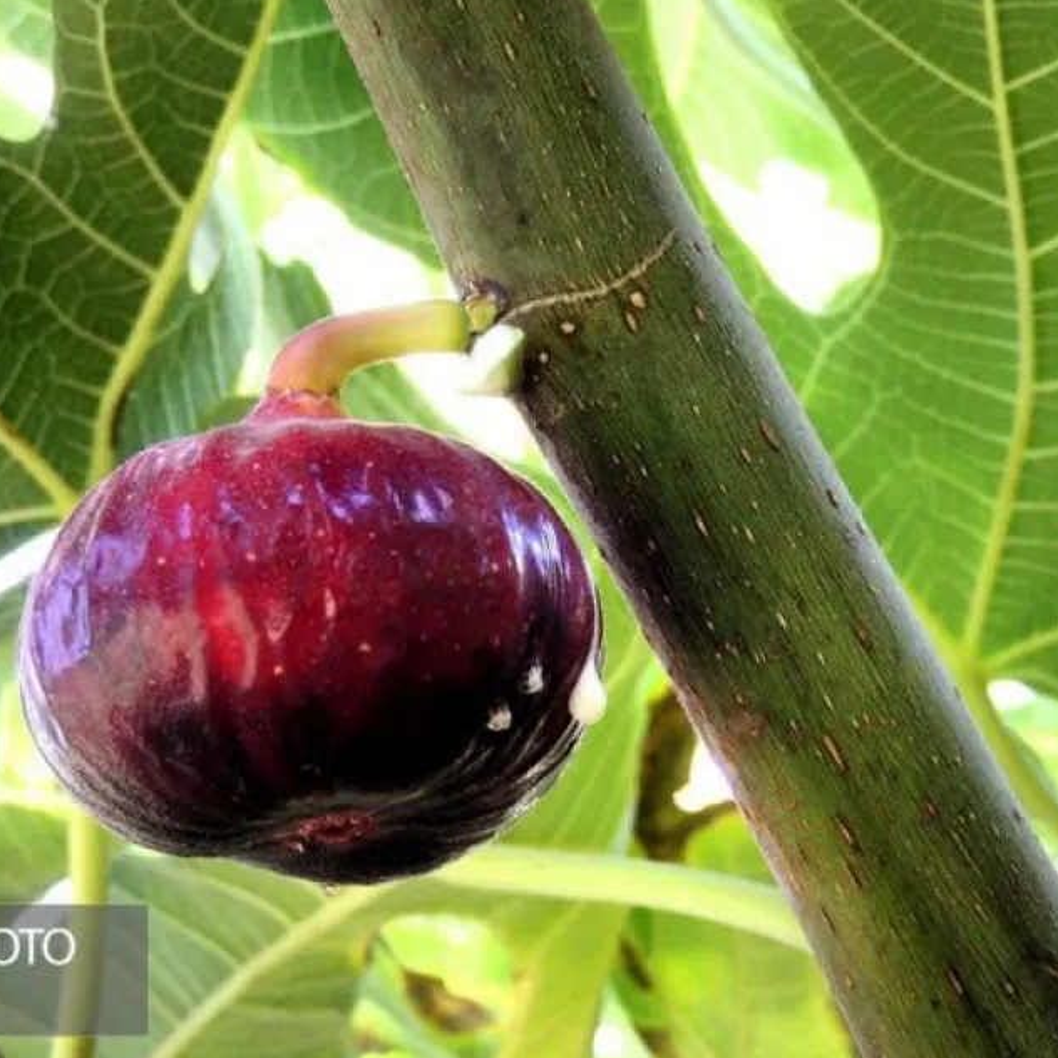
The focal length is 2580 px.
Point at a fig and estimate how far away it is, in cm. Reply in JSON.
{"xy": [312, 647], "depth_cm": 21.0}
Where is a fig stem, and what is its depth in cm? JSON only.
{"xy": [369, 344], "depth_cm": 22.9}
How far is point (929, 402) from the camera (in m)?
0.30
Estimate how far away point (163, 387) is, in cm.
32.1
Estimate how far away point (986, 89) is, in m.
0.28
